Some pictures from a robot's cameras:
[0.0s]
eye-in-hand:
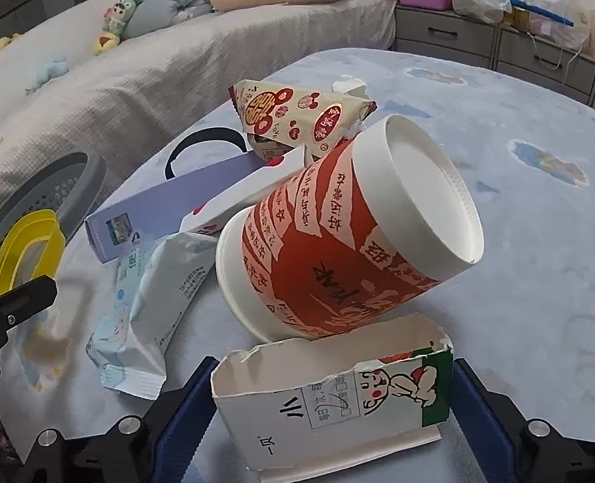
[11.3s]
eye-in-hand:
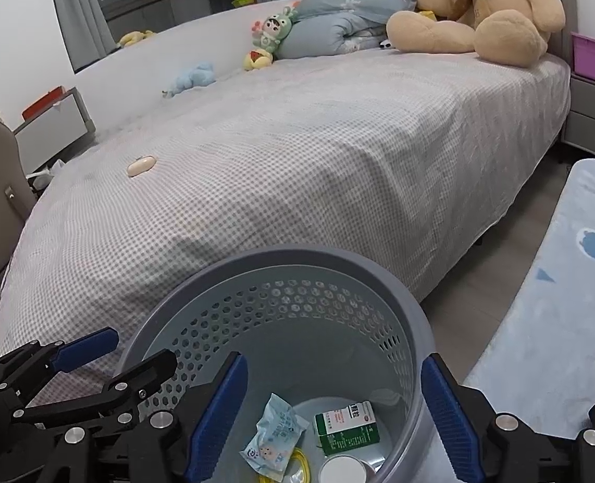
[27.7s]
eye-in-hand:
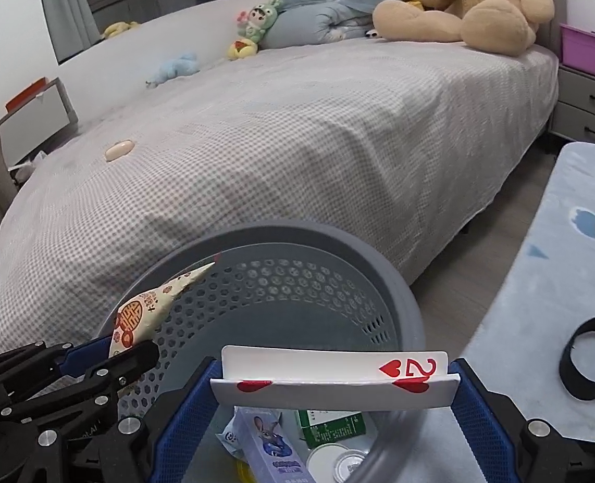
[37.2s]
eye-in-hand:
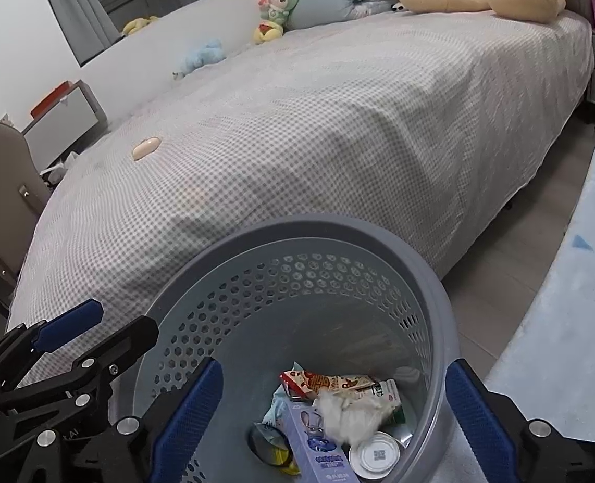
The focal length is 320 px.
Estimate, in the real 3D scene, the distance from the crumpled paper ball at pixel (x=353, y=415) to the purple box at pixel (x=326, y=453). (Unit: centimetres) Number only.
8
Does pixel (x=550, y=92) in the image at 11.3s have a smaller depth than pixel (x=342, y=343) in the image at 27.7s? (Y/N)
N
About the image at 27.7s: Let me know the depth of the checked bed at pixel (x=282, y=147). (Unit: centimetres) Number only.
34
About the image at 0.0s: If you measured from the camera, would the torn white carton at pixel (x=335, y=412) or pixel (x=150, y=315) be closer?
torn white carton at pixel (x=335, y=412)
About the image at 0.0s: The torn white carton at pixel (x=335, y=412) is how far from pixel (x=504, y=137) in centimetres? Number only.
30
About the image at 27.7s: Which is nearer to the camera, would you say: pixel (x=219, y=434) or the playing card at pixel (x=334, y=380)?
playing card at pixel (x=334, y=380)
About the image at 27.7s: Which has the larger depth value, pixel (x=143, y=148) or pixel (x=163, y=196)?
pixel (x=143, y=148)
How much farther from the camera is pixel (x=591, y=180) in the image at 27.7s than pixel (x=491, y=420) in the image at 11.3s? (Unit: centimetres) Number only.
20
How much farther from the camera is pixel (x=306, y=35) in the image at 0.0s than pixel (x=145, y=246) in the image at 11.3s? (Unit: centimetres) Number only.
47
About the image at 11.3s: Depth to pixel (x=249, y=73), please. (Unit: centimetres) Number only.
132
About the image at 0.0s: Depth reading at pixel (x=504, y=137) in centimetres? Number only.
26
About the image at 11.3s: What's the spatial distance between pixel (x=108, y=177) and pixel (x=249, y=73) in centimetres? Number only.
103
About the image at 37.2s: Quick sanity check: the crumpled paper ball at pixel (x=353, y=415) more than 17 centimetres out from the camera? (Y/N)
Y
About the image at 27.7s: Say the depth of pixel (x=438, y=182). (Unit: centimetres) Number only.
52
